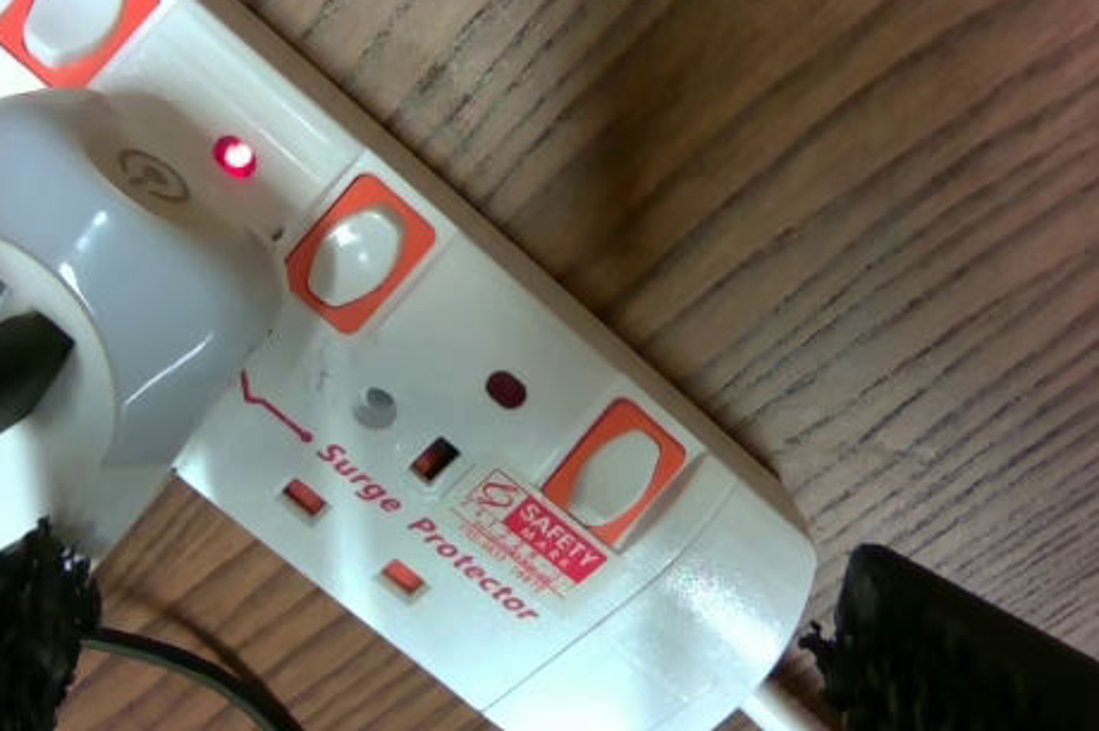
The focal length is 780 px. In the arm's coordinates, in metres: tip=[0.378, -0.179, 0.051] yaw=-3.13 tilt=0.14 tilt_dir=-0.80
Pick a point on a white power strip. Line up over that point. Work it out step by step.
White power strip: at (450, 445)
Where the gripper would land: (484, 455)
Gap right in the image ≈ -0.006 m
Gap up in the image ≈ 0.001 m
Image right, in the arm's axes = (cos(yaw), sin(yaw)) = (cos(-3.13), sin(-3.13)) = (-1.000, -0.012)
Image up, in the arm's axes = (-sin(yaw), cos(yaw)) = (0.012, -1.000)
Move = gap right * image right + gap up * image up = -0.006 * (-1.000, -0.012) + 0.001 * (0.012, -1.000) = (0.006, -0.001) m
Target = tip + move = (0.378, -0.179) + (0.006, -0.001) = (0.384, -0.180) m
Distance to move = sqrt(0.006^2 + (-0.001)^2) = 0.006 m
Already lined up (within 0.02 m)? 0.006 < 0.02, so yes
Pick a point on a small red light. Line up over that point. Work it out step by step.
Small red light: at (230, 154)
Where the gripper would land: (484, 455)
Gap right in the image ≈ -0.038 m
Gap up in the image ≈ 0.046 m
Image right, in the arm's axes = (cos(yaw), sin(yaw)) = (cos(-3.13), sin(-3.13)) = (-1.000, -0.012)
Image up, in the arm's axes = (-sin(yaw), cos(yaw)) = (0.012, -1.000)
Move = gap right * image right + gap up * image up = -0.038 * (-1.000, -0.012) + 0.046 * (0.012, -1.000) = (0.039, -0.046) m
Target = tip + move = (0.378, -0.179) + (0.039, -0.046) = (0.417, -0.225) m
Distance to move = sqrt(0.039^2 + (-0.046)^2) = 0.060 m
Already lined up (within 0.02 m)? 0.060 >= 0.02, so no
